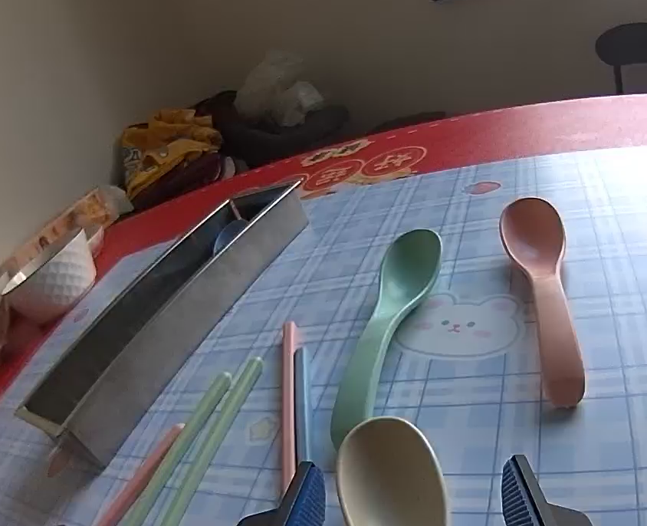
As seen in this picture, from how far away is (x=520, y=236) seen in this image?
249 mm

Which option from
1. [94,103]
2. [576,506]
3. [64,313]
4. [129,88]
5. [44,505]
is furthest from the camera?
[129,88]

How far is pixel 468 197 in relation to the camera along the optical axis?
35.0cm

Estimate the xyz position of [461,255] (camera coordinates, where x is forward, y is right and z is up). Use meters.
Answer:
(0.279, 0.082, 0.006)

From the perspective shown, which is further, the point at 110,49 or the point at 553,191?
the point at 110,49

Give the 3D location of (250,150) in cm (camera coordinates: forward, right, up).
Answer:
(113.4, -18.3, 27.7)

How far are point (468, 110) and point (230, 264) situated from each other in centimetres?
107.8

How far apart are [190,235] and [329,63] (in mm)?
1041

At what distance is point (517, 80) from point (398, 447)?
1223mm

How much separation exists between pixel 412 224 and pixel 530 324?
0.154 m

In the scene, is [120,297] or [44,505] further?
[120,297]

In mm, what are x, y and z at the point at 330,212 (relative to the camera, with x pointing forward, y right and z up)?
(429, 6, 45)

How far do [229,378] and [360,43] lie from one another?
119.8 cm

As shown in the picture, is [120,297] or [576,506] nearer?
[576,506]

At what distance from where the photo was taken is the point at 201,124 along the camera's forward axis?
3.741 ft

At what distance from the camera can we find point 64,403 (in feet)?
0.986

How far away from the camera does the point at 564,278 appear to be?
222 millimetres

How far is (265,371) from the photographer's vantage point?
0.256 metres

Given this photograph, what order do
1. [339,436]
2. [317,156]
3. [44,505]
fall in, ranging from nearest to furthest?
[339,436], [44,505], [317,156]

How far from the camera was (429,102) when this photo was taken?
1253mm

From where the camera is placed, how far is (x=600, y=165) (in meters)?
0.325

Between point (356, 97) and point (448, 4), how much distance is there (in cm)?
37.5

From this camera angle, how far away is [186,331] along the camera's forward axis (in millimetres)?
304
